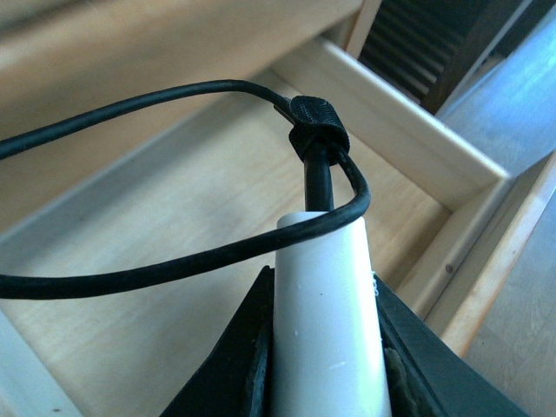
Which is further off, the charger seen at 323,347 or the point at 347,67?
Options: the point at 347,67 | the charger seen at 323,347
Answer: the point at 347,67
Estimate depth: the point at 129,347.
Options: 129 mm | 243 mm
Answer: 243 mm
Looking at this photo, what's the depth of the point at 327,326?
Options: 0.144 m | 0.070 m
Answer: 0.070 m
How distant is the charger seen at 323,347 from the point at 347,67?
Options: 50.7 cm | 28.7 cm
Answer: 28.7 cm
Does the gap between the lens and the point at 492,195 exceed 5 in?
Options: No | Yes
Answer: Yes
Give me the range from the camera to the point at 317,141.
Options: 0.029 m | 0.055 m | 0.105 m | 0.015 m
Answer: 0.105 m
